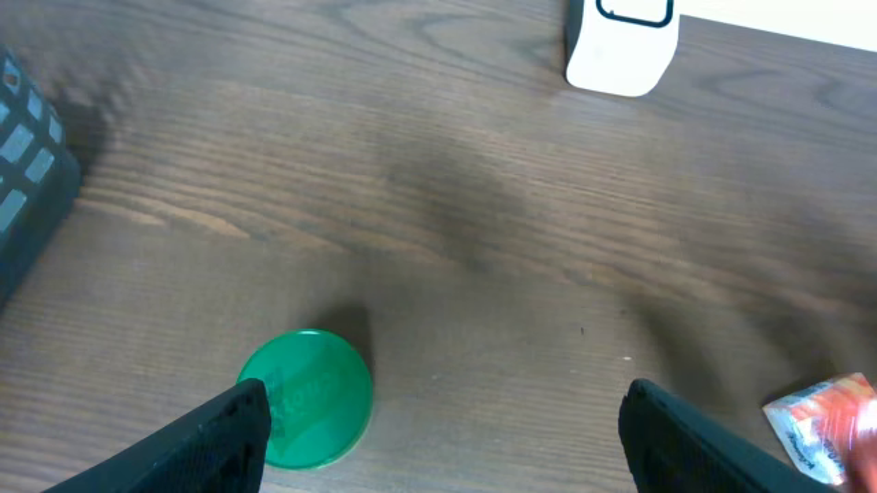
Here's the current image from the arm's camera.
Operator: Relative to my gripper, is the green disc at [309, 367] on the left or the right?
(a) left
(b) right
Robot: a
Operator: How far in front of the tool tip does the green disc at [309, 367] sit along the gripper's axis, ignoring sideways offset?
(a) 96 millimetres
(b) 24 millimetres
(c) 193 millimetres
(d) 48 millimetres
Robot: a
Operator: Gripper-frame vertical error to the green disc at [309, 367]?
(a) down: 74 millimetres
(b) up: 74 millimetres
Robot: a
